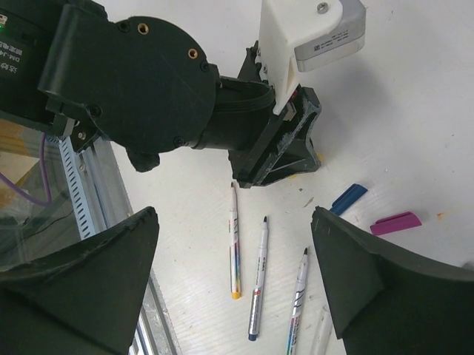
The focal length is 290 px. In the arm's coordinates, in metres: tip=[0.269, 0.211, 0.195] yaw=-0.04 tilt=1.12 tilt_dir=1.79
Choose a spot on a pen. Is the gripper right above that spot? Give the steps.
Pen: at (255, 308)
Spot straight below the gripper: (313, 222)
Offset right in the image ≈ -0.066 m
Offset up in the image ≈ -0.094 m
Image right, in the arm's axes = (cos(yaw), sin(yaw)) = (cos(-0.04), sin(-0.04)) = (0.999, -0.040)
Image up, in the arm's axes = (-sin(yaw), cos(yaw)) = (0.040, 0.999)
Move = offset right * image right + offset up * image up = -0.066 * (0.999, -0.040) + (-0.094) * (0.040, 0.999) = (-0.070, -0.091) m
New position = tip + move = (0.269, 0.211) + (-0.070, -0.091) = (0.199, 0.120) m
Length of the move = sqrt((-0.070)^2 + (-0.091)^2) = 0.115 m
Lined up (within 0.02 m)? 0.115 >= 0.02, so no
